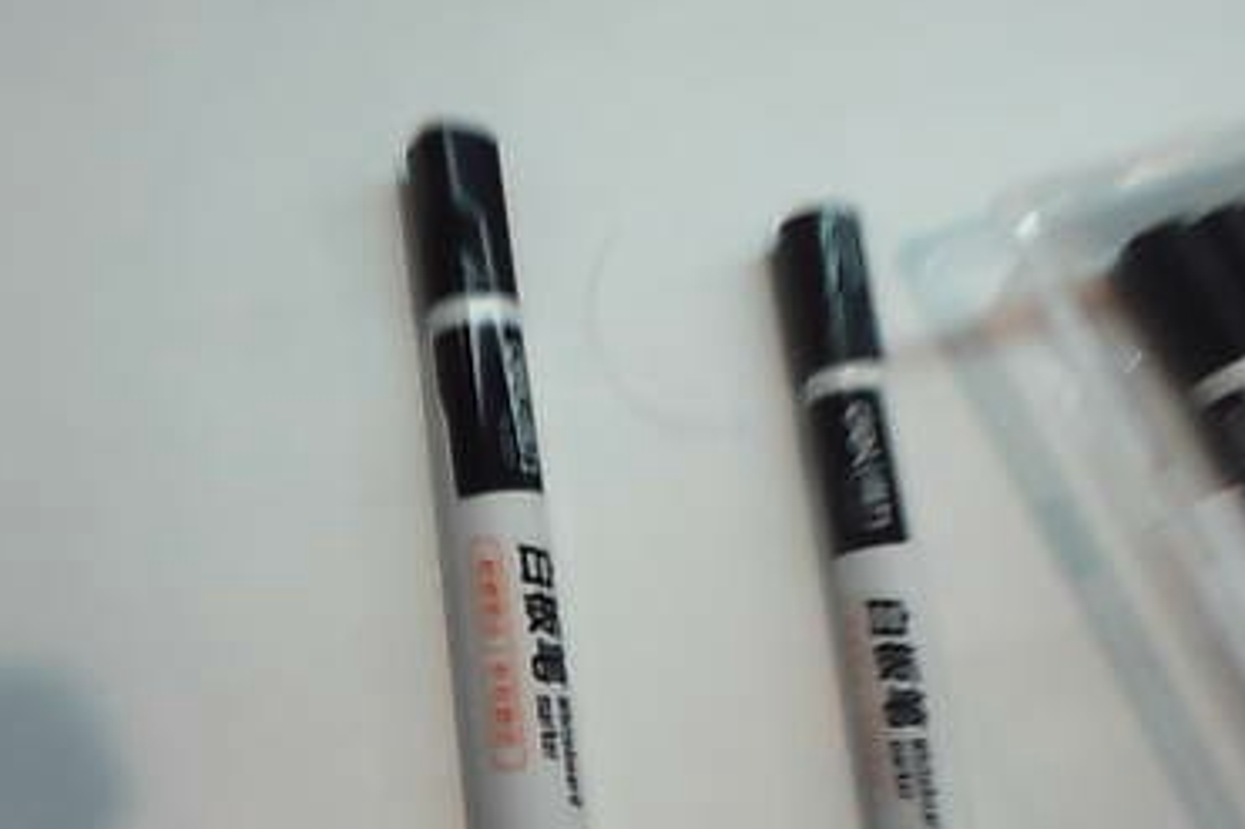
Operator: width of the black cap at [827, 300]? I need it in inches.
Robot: The real-world width of the black cap at [827, 300] is close to 0.6 inches.
